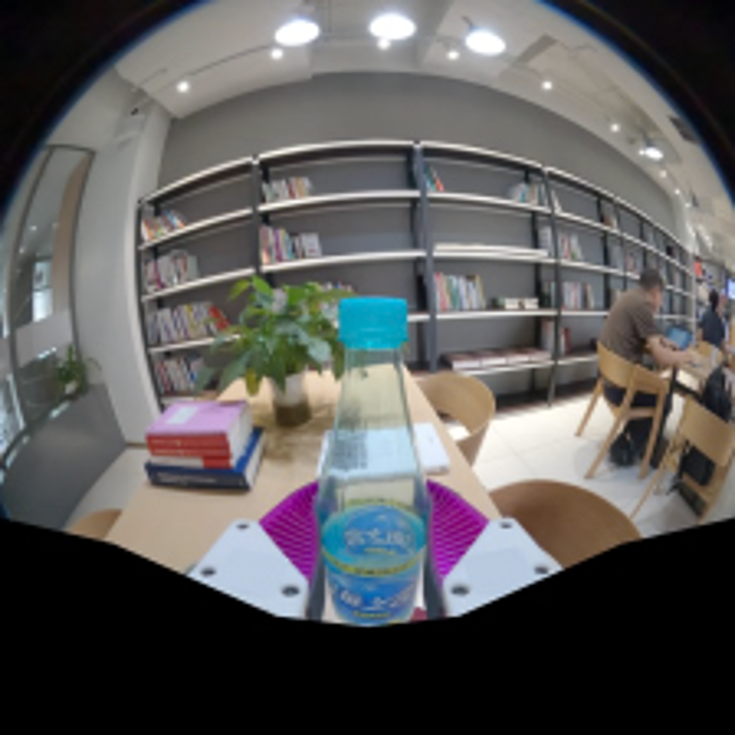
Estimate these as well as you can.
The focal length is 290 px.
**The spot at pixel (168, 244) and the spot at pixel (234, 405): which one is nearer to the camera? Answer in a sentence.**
Of the spot at pixel (168, 244) and the spot at pixel (234, 405), the camera is closer to the spot at pixel (234, 405).

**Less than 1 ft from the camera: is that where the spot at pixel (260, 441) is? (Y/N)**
N

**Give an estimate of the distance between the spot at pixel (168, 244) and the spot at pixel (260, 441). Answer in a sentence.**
The real-world distance between the spot at pixel (168, 244) and the spot at pixel (260, 441) is approximately 7.2 ft.

